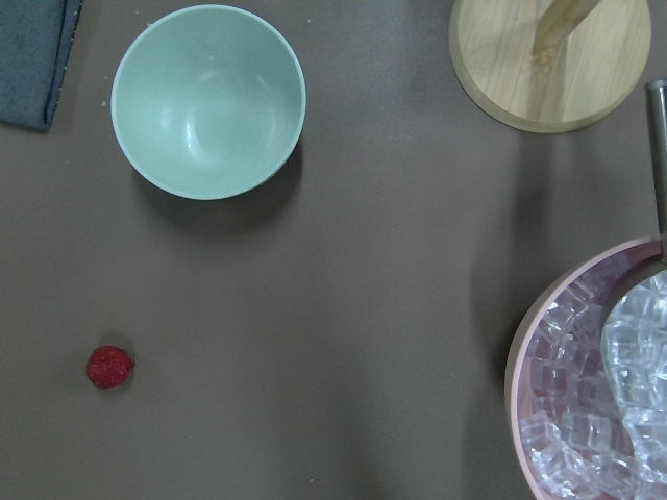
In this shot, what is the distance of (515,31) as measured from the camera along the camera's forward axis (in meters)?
0.365

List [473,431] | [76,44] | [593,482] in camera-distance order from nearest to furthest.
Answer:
[593,482], [473,431], [76,44]

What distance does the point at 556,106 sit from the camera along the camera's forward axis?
36.1 centimetres

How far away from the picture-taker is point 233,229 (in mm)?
381

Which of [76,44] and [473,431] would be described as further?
[76,44]

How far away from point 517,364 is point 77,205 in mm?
346

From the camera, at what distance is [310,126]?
381mm

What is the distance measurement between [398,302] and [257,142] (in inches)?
6.54

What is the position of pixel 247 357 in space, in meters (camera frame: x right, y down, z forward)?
(-0.068, 0.086, 0.377)

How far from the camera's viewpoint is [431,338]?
1.217 ft

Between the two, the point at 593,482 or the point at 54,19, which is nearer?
the point at 593,482

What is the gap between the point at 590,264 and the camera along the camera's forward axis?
0.270 m

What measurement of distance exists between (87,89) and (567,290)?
1.281 ft

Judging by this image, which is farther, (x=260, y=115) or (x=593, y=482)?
(x=260, y=115)

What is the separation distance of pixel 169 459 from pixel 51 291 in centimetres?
16.4

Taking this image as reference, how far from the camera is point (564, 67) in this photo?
36.2 cm

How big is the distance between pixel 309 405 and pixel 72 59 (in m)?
0.339

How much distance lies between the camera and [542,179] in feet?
1.217

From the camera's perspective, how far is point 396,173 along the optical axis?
37.7cm

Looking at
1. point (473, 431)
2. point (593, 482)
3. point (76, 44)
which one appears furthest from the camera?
point (76, 44)

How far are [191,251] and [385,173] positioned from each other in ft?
0.542

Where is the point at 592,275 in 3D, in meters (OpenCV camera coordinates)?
(0.159, 0.017, 0.298)

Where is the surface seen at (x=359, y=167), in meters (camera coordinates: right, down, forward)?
(0.019, -0.064, 0.378)
